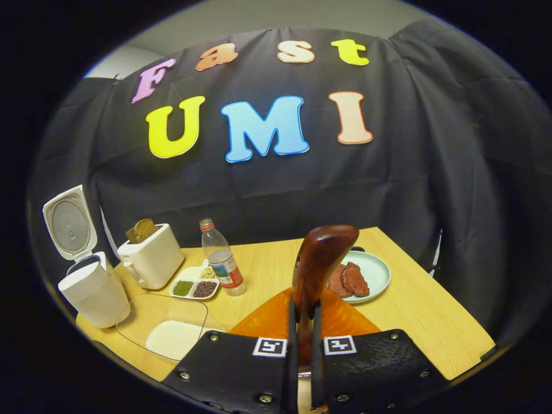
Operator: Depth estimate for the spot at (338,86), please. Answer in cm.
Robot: 64
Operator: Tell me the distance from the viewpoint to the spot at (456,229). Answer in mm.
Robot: 445
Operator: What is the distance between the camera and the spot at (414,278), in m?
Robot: 0.33
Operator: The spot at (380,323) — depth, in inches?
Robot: 10
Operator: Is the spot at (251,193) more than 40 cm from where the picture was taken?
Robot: Yep.
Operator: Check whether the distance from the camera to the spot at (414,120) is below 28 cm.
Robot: Nope.
